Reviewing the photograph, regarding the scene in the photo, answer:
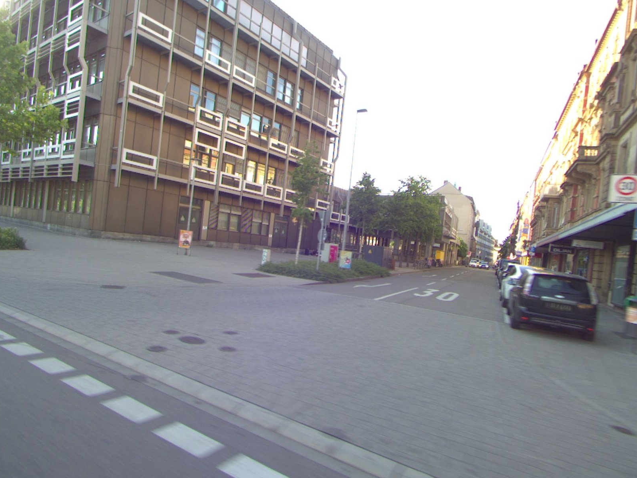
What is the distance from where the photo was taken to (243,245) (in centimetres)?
3405

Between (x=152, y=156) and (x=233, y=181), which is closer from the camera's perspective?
(x=152, y=156)

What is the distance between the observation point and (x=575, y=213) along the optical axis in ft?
93.2

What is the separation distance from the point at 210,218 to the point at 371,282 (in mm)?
16391

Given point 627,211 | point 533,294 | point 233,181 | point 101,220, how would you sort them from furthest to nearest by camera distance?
point 233,181 → point 101,220 → point 627,211 → point 533,294

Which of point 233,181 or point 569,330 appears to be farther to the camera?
point 233,181

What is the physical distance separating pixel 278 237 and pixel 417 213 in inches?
546

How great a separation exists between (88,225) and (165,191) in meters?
5.43

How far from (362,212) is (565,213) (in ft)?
56.8

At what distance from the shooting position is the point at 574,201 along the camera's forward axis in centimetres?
2883

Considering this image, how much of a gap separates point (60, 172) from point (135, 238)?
603 cm

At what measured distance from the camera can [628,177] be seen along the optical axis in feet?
27.4

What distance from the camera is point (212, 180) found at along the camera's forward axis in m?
30.9

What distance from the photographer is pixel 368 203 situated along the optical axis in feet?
85.3

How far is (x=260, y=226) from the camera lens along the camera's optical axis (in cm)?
3576

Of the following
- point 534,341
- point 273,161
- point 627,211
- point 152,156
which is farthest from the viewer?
point 273,161

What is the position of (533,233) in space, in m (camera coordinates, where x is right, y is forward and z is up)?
(32.56, 59.90, 0.84)

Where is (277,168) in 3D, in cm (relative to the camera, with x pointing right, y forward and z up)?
(-382, 3670, 628)

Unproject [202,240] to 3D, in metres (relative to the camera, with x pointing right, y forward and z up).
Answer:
(-9.08, 30.67, -0.16)

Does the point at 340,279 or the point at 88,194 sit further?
the point at 88,194

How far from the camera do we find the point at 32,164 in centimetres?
2819

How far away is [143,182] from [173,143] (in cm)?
367

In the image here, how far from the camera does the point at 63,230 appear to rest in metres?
27.0
